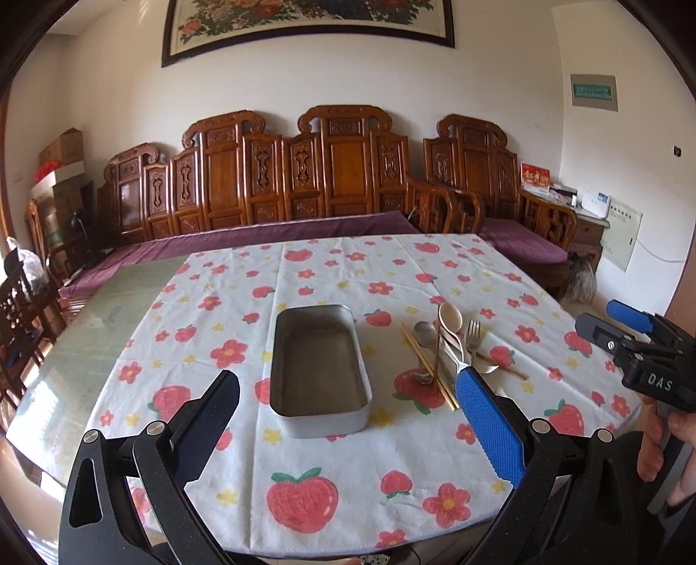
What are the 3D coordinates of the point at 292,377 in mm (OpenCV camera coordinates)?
(-83, 122, 380)

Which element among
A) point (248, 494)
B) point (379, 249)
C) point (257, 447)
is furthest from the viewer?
point (379, 249)

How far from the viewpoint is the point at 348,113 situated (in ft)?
3.98

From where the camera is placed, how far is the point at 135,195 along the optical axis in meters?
1.22

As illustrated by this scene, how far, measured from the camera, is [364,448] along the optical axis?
0.28 metres

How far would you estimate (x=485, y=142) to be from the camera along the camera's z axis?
132.0cm

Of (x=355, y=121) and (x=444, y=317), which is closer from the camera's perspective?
(x=444, y=317)

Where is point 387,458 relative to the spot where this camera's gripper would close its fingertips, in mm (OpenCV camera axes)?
(48, 158, 141)

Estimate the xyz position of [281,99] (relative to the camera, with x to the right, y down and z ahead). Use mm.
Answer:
(-368, -1092, 1160)

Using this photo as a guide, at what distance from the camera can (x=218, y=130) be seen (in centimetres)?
116.6

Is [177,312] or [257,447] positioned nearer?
[257,447]

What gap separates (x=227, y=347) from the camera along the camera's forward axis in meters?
0.43

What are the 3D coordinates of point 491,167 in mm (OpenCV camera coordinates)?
(913, -810, 1376)

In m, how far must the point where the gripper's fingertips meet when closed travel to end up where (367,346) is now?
0.31

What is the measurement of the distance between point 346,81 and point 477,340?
1481 mm

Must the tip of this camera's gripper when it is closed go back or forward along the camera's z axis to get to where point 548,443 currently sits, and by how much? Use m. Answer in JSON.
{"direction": "back", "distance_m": 0.077}

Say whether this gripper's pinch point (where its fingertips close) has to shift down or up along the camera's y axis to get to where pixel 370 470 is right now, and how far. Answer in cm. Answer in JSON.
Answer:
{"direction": "down", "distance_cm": 16.6}

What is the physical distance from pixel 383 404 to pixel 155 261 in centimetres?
88.0

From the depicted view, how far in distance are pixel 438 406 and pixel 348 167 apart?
1321 millimetres

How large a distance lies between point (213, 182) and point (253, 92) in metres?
0.58

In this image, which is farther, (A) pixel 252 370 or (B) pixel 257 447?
(A) pixel 252 370

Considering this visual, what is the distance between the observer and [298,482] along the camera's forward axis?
0.25m

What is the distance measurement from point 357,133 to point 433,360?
132.1 cm

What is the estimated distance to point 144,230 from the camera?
129.6 cm

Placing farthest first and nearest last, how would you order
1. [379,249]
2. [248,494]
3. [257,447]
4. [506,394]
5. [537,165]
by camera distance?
[537,165], [379,249], [506,394], [257,447], [248,494]

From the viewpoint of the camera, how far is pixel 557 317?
1.560 feet

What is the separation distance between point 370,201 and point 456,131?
71.4 centimetres
